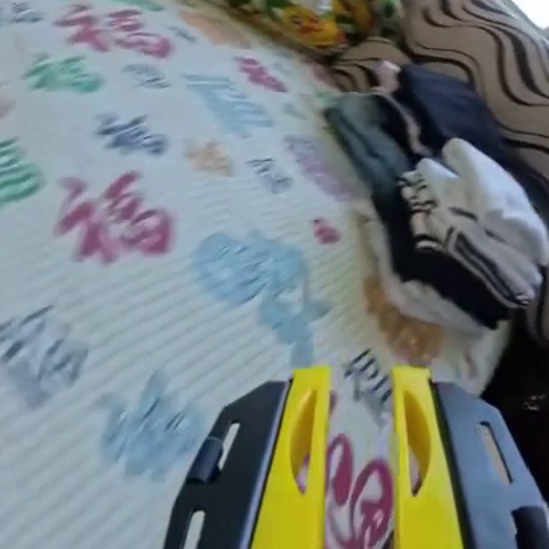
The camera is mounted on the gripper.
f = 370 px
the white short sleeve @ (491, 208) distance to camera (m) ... 0.628
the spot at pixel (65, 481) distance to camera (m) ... 0.304
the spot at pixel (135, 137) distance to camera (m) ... 0.630
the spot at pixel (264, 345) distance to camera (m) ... 0.526
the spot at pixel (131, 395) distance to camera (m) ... 0.391
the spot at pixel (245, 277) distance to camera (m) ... 0.582
